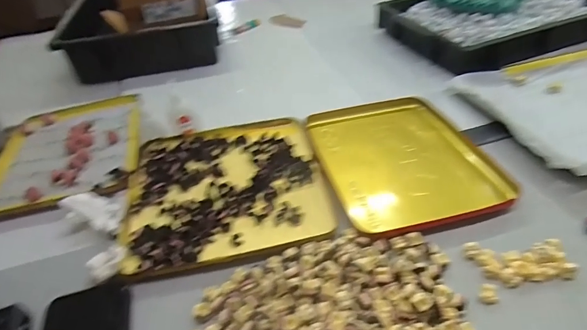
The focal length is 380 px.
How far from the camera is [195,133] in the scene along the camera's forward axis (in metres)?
0.562

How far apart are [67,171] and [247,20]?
58.4cm

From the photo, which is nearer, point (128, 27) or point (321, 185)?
point (321, 185)

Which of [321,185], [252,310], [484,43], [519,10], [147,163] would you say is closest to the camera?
[252,310]

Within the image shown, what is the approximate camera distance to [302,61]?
0.818 m

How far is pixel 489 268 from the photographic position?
360mm

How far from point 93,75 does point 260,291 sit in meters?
0.615

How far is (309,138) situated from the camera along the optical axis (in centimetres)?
54.5

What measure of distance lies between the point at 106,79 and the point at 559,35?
85.8 centimetres

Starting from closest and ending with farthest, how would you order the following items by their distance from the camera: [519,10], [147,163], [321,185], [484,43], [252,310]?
[252,310] < [321,185] < [147,163] < [484,43] < [519,10]

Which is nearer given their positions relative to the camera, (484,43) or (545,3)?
(484,43)

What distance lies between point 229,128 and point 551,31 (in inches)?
23.01

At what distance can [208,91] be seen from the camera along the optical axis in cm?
70.1

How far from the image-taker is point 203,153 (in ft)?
1.767

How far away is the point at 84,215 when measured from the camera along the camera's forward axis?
44.3cm

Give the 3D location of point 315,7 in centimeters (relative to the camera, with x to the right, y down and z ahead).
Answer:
(5.6, -39.4, 94.5)

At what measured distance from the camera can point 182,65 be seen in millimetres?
766

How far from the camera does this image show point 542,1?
753mm

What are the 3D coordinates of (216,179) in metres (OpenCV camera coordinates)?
(-0.101, 0.018, 0.493)

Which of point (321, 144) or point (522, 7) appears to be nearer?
point (321, 144)

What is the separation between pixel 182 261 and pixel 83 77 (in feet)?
1.770

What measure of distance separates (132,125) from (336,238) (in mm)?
384

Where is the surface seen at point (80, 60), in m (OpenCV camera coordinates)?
(-0.404, -0.199, 0.715)
